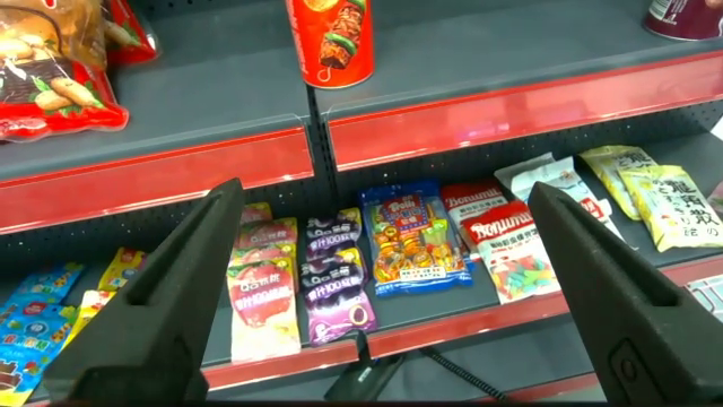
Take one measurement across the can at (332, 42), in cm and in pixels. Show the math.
Actual size: about 6.2 cm
Edge pixels: (295, 44), (371, 41)
Apparent size = sqrt((371 - 295)^2 + (44 - 41)^2) = 76 px
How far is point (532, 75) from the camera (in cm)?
29.4
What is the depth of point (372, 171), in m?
0.713
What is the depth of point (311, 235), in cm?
70.5
